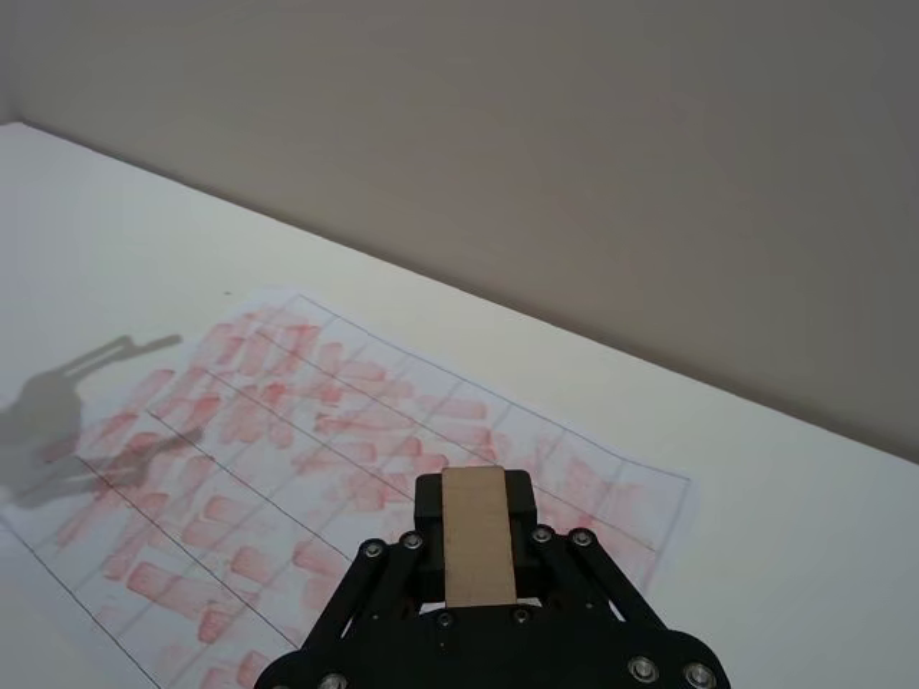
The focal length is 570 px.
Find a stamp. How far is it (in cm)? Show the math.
Location: (473, 553)
Edges: (443, 537), (509, 534)
Apparent size = √((509 - 443)² + (537 - 534)²) = 66 px
Actual size ≈ 1.7 cm
Distance from the camera = focal length · actual size / apparent size = 570 · 1.7 / 66 = 14.7 cm
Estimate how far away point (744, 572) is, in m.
0.24
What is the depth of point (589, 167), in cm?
27.9
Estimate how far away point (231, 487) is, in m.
0.27
